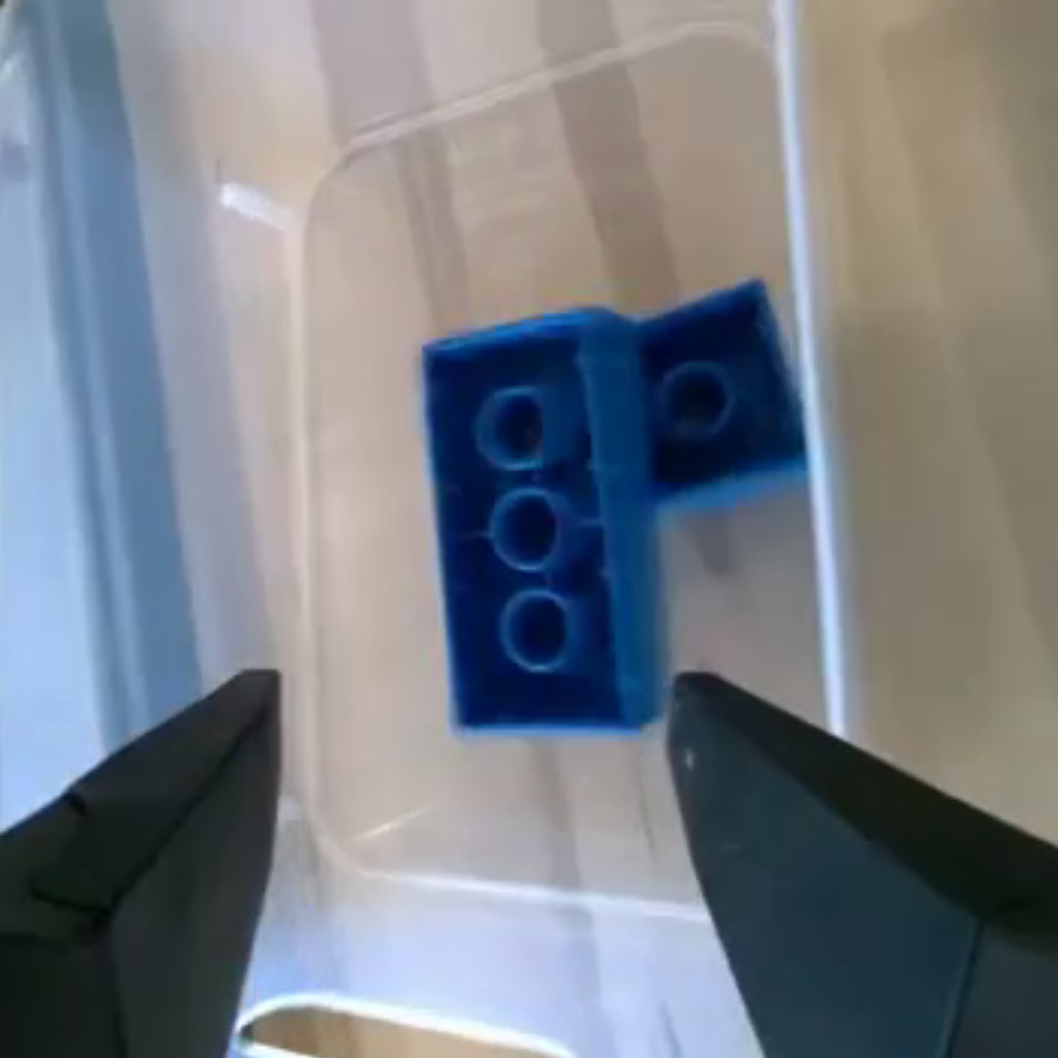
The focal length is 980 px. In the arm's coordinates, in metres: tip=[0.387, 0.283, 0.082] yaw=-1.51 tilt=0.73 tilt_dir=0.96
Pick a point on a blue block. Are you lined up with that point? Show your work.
Blue block: at (583, 601)
Where the gripper would land if lowered vertically: (650, 696)
Error right in the picture ≈ -0.009 m
Error up in the picture ≈ 0.015 m
Picture right, in the arm's axes = (cos(yaw), sin(yaw)) = (cos(-1.51), sin(-1.51)) = (0.061, -0.998)
Picture up, in the arm's axes = (-sin(yaw), cos(yaw)) = (0.998, 0.061)
Move = error right × picture right + error up × picture up = -0.009 × (0.061, -0.998) + 0.015 × (0.998, 0.061) = (0.014, 0.010) m
Goal = tip + move = (0.387, 0.283) + (0.014, 0.010) = (0.401, 0.293) m
Length of the move = √(0.014² + 0.010²) = 0.017 m
Lined up (within 0.02 m)? 0.017 < 0.02, so yes
